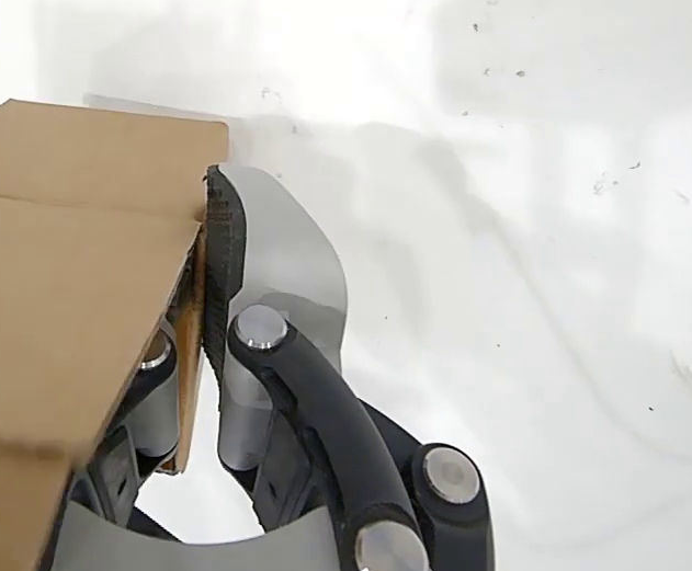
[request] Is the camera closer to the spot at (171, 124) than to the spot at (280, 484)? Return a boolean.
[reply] False
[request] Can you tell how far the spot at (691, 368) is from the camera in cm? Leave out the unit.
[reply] 18.4
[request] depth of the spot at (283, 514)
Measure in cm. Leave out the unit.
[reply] 8.8
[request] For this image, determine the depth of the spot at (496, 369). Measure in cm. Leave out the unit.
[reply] 19.8
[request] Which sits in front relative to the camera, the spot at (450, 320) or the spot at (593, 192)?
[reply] spot at (593, 192)
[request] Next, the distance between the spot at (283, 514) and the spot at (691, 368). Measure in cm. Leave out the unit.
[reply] 14.7
